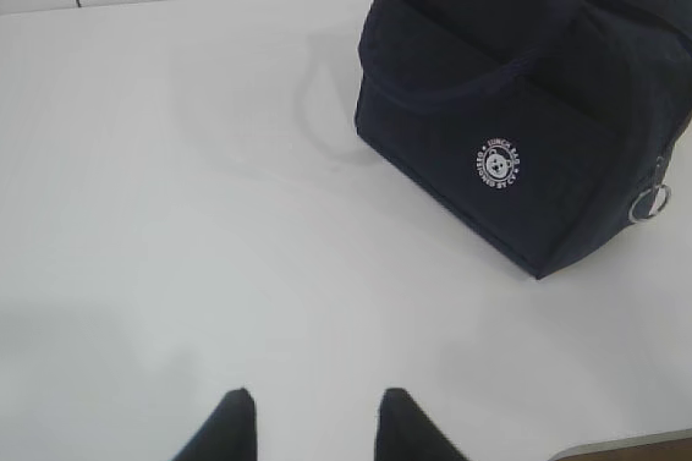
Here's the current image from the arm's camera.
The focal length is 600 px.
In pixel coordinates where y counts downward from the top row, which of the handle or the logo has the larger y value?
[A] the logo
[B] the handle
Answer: A
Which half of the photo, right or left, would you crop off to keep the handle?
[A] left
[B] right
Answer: A
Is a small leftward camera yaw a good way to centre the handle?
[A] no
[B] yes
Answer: A
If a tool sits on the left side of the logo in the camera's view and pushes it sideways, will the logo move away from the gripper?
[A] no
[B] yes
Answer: B
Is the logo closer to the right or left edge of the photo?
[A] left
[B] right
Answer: B
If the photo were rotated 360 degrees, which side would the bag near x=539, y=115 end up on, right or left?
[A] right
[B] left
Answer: A
